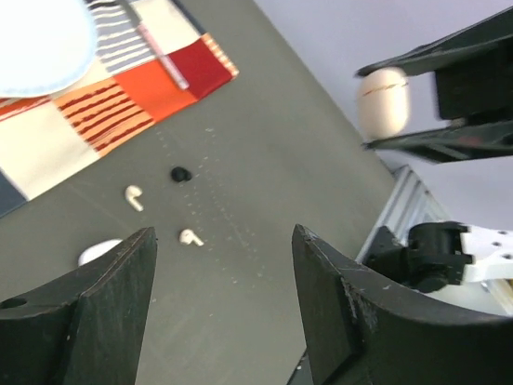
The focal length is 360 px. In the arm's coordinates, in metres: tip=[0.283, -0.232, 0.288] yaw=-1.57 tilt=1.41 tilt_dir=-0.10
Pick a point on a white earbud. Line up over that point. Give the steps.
White earbud: pixel (134, 192)
Going straight down, the gripper lands at: (88, 324)
Offset right in the picture ≈ 0.023 m
Offset up in the picture ≈ 0.147 m
Picture right, in the arm's axes = (cos(yaw), sin(yaw)) = (cos(-1.57), sin(-1.57)) = (0.001, -1.000)
Picture up, in the arm's axes = (-sin(yaw), cos(yaw)) = (1.000, 0.001)
Move = offset right × picture right + offset up × picture up = 0.023 × (0.001, -1.000) + 0.147 × (1.000, 0.001) = (0.147, -0.023) m
Goal = tip + move = (0.283, -0.232) + (0.147, -0.023) = (0.430, -0.255) m
Length of the move = √(0.147² + (-0.023)²) = 0.149 m
Already lined up (within 0.02 m)? 0.149 ≥ 0.02, so no
